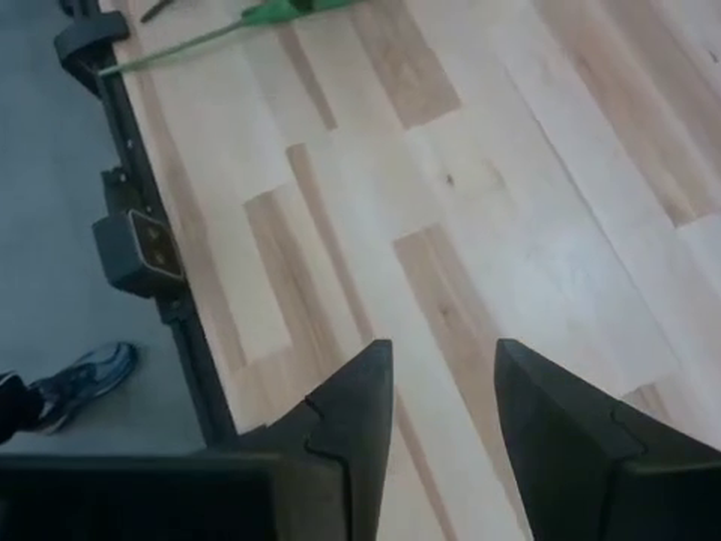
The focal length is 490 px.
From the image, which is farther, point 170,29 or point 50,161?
point 50,161

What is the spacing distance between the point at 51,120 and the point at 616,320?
1.626m

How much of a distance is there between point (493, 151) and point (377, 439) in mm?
302

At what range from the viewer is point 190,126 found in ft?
1.269

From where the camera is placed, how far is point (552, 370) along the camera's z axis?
8.2cm

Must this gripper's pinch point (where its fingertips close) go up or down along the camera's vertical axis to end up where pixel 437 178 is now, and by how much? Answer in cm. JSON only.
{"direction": "up", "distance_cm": 8.5}

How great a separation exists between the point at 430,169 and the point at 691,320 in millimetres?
199

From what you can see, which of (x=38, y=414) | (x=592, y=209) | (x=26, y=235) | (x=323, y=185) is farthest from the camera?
(x=26, y=235)

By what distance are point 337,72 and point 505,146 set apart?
0.142 m

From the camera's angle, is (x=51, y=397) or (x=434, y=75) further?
(x=51, y=397)

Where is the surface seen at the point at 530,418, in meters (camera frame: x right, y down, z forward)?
(0.029, 0.025, 0.079)

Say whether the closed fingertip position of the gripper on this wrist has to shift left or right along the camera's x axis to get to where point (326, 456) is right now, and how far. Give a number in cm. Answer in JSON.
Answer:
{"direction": "left", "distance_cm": 2.3}

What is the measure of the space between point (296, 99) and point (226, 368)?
0.206m

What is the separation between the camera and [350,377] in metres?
0.083

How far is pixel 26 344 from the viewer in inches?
50.47

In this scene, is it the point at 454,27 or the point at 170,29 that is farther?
the point at 170,29

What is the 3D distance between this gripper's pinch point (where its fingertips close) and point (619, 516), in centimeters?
5.6

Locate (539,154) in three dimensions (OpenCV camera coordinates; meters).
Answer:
(0.128, -0.083, 0.337)

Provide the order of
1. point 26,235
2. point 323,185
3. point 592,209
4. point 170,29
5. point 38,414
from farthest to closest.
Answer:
point 26,235 → point 38,414 → point 170,29 → point 323,185 → point 592,209

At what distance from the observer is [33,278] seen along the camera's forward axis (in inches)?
52.35

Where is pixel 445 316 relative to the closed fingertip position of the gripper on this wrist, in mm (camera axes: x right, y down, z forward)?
(37, 11, 211)

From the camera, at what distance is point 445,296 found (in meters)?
0.322

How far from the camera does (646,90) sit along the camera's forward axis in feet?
1.105

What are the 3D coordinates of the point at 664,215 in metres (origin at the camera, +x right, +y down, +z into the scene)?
(0.205, -0.037, 0.312)

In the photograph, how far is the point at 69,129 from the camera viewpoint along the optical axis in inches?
56.70

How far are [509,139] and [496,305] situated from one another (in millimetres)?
123

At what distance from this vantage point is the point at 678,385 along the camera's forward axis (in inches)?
11.22
